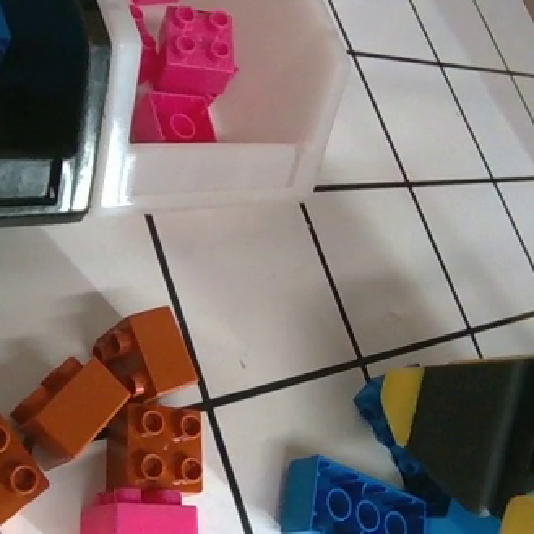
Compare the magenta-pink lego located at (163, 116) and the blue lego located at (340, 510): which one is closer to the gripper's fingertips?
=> The blue lego
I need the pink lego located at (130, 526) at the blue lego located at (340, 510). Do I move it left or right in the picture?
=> Right
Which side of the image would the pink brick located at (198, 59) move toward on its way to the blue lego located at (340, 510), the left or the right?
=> Right
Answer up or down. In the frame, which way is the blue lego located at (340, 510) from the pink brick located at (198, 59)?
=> Down
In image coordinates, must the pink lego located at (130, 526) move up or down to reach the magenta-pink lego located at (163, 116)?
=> Up
